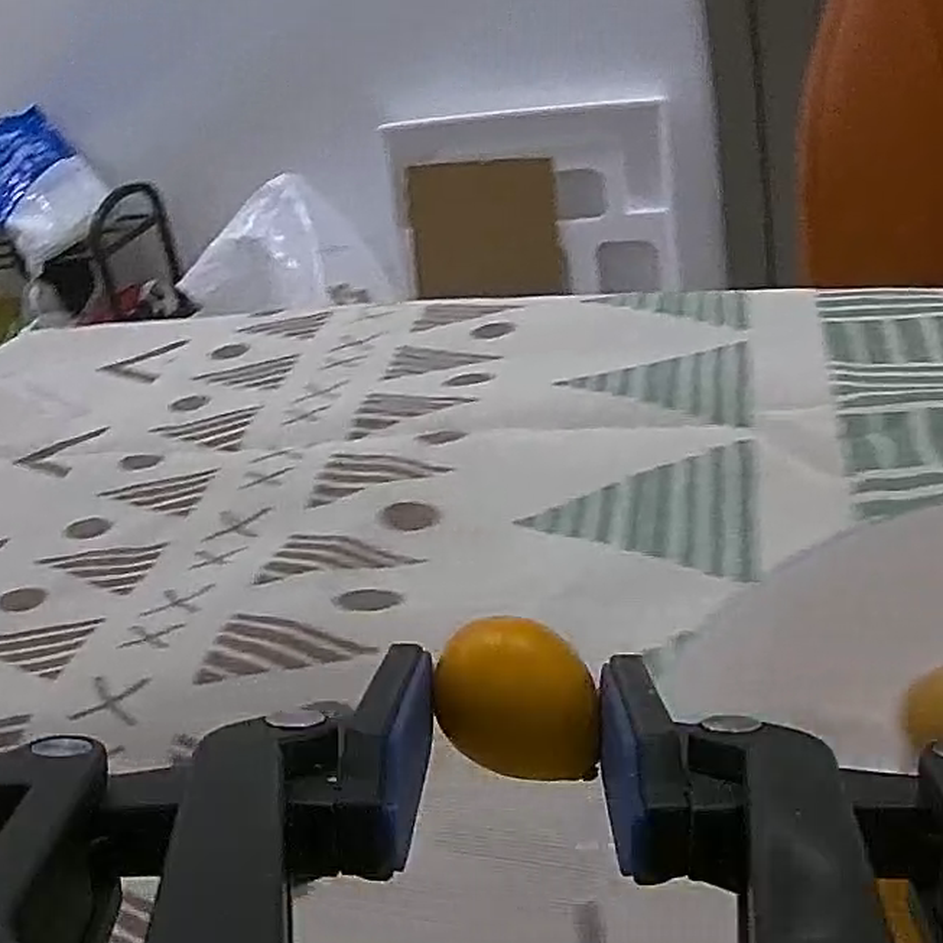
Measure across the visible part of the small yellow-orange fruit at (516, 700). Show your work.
Physical size ≈ 2.0 cm
Opposite edges: (516, 618), (516, 779)
Size in pixels = 779 - 618 = 161 px
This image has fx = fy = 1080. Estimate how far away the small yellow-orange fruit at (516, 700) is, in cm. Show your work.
Depth = focal length * physical size / size in pixels = 1080 * 2.0 / 161 = 13.4 cm
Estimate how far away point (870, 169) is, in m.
0.59
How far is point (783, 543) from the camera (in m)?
0.30
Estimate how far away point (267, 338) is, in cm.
50.1
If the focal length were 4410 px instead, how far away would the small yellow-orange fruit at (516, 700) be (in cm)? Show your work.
Depth = focal length * physical size / size in pixels = 4410 * 2.0 / 161 = 54.8 cm
